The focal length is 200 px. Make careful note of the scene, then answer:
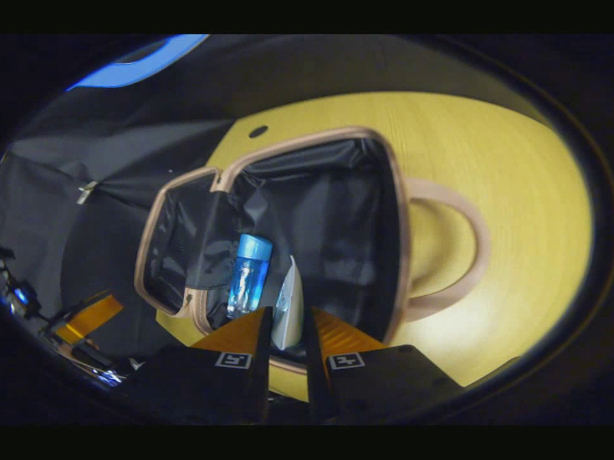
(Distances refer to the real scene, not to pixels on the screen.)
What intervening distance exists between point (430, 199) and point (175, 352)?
26.5 cm

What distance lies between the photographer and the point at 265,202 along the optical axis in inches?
10.68

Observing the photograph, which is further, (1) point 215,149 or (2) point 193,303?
(1) point 215,149

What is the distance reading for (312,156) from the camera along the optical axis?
225 millimetres

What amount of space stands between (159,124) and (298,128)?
35.1 cm

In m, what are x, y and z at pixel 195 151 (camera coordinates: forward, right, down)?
(0.395, -0.276, -0.242)

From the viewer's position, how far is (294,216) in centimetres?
25.1

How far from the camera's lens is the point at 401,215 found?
0.15m

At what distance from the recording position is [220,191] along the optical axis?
9.29 inches

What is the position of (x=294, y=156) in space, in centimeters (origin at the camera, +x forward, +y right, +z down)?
(23.2, -1.3, -10.7)

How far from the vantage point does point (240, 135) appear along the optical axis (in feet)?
1.28

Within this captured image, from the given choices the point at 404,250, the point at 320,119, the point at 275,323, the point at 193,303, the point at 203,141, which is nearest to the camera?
the point at 275,323

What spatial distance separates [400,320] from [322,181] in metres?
0.20

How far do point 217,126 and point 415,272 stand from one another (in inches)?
20.98

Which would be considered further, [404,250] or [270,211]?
[270,211]

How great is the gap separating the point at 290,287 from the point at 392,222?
0.368ft

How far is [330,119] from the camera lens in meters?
0.29

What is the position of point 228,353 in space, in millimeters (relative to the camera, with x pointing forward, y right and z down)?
(63, -33, 62)

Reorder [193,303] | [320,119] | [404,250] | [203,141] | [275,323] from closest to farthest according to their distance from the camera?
[275,323], [404,250], [193,303], [320,119], [203,141]

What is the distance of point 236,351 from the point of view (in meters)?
0.07

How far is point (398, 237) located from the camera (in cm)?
14.8

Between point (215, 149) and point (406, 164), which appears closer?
point (406, 164)

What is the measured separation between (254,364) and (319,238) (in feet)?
0.60
